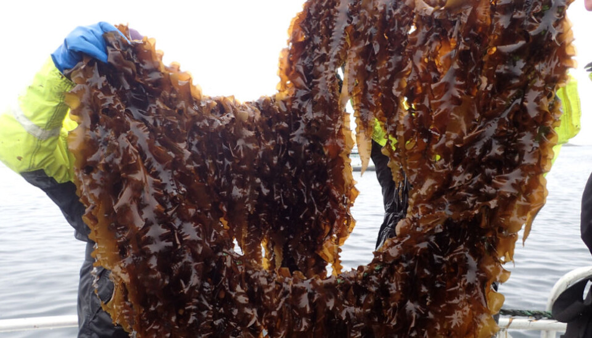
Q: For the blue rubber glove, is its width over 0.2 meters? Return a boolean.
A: false
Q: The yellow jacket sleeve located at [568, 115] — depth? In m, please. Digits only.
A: 1.53
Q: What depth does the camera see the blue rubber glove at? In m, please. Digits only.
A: 1.13
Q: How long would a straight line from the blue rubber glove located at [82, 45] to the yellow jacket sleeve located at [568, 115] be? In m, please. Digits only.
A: 1.50
